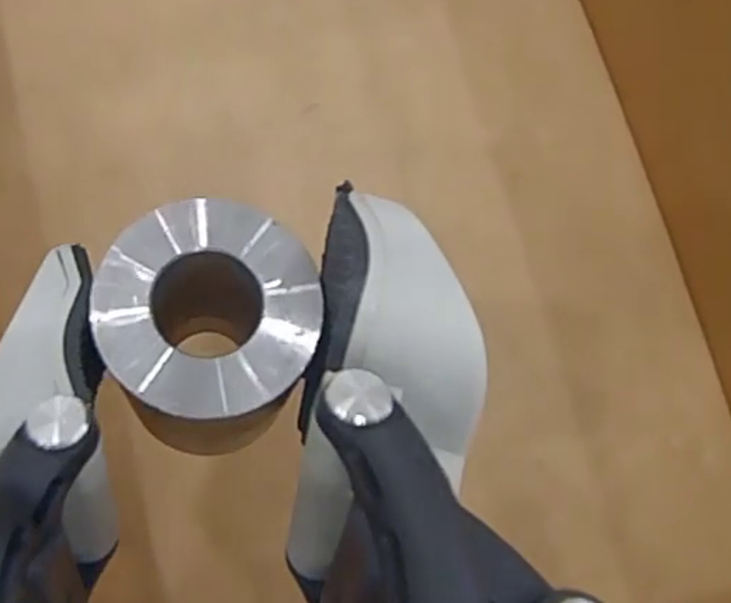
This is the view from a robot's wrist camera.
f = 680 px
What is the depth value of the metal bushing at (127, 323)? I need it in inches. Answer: It's about 4 in away.
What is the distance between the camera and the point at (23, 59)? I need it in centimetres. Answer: Depth: 19 cm.
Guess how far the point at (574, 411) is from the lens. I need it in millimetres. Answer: The camera is 203 mm from the point at (574, 411).
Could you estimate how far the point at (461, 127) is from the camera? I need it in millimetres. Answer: Approximately 206 mm.
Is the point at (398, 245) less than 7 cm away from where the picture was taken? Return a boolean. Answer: false
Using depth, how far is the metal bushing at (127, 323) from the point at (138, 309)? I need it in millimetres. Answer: Approximately 3 mm.
